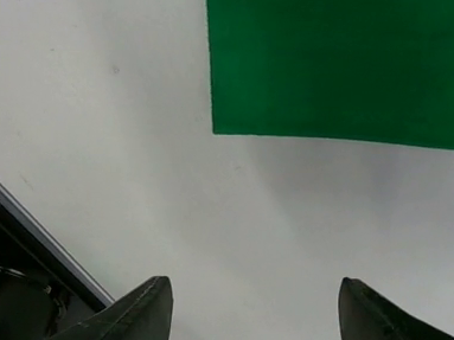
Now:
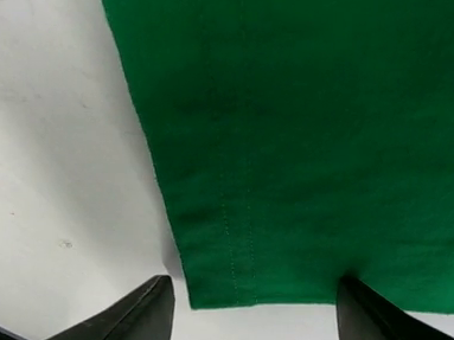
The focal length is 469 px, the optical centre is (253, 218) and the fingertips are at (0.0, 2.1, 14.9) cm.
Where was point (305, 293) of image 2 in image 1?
[319, 121]
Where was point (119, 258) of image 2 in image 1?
[156, 90]
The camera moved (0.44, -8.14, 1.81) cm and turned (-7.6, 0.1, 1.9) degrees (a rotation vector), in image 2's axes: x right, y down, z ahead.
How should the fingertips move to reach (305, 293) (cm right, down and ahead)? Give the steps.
Match in image 1: (319, 121)
Lens distortion: small
With the camera's turn undone = (319, 121) rotated by (7.6, -0.1, -1.9) degrees = (316, 52)
Shift in y = 52 - 293 = -241 px
Pixels from centre = 52 - 218 = -166 px
Depth = (focal length * move down - pixels from centre * move ahead) / shift = (469 * (-8.14) - (-166) * 1.81) / (-241) = (-3817.66 - (-300.46)) / (-241) = -3517.2 / (-241) = 14.6 cm
Right of the camera = (x - centre x) * depth / focal length = (305 - 253) * 14.6 / 469 = 1.6 cm
Down from the camera = (y - centre y) * depth / focal length = (293 - 218) * 14.6 / 469 = 2.3 cm
From the fingertips = (right, down, depth) - fingertips = (1.6, 2.3, 14.6) - (0.0, 2.1, 14.9) = (1.6, 0.2, -0.3) cm
Is that point where the fingertips would close? yes
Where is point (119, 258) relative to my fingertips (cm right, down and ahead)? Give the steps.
Match in image 1: (156, 90)
Lens distortion: small
With the camera's turn undone = (156, 90) rotated by (7.6, -0.1, -1.9) degrees = (145, 24)
Shift in y = 24 - 258 = -234 px
Pixels from centre = 24 - 218 = -194 px
Depth = (focal length * move down - pixels from centre * move ahead) / shift = (469 * (-8.14) - (-194) * 1.81) / (-234) = (-3817.66 - (-351.14)) / (-234) = -3466.52 / (-234) = 14.8 cm
Right of the camera = (x - centre x) * depth / focal length = (119 - 253) * 14.8 / 469 = -4.2 cm
Down from the camera = (y - centre y) * depth / focal length = (258 - 218) * 14.8 / 469 = 1.3 cm
From the fingertips = (right, down, depth) - fingertips = (-4.2, 1.3, 14.8) - (0.0, 2.1, 14.9) = (-4.2, -0.8, -0.1) cm
Is that point where the fingertips would close? maybe
